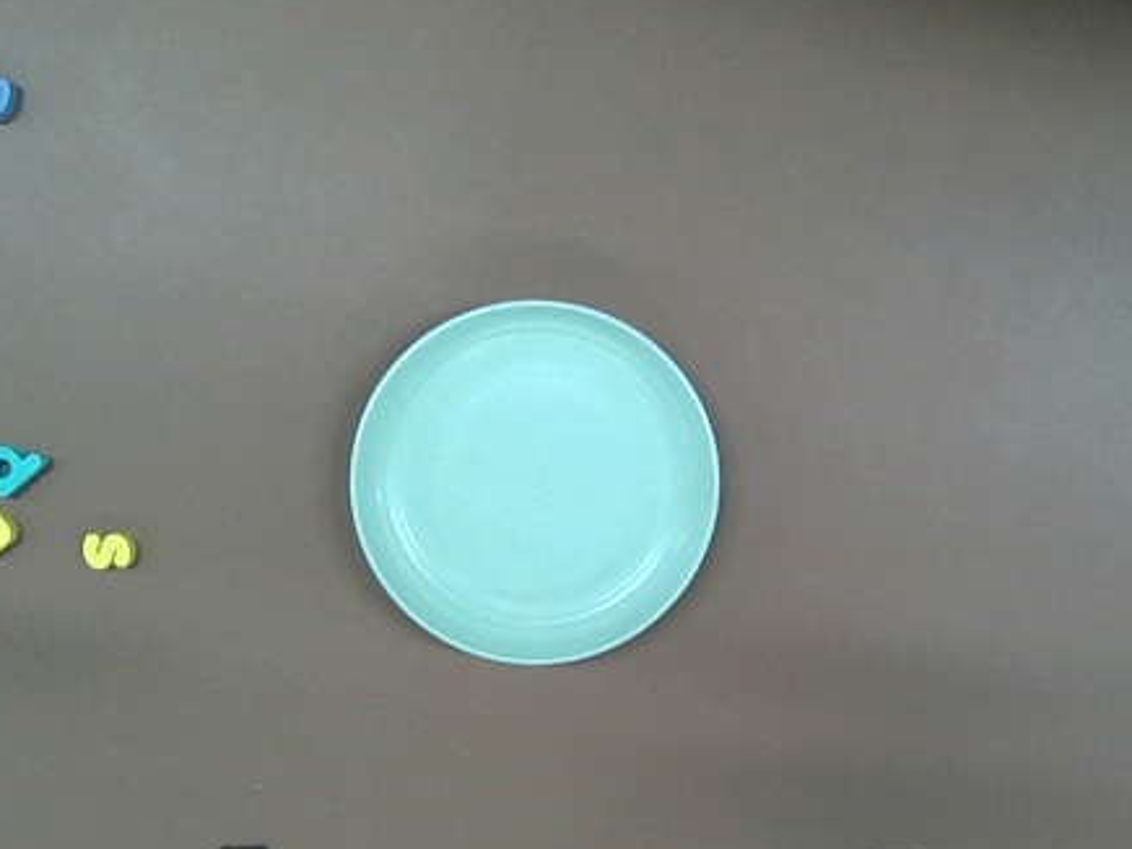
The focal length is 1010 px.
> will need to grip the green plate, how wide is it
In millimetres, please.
200
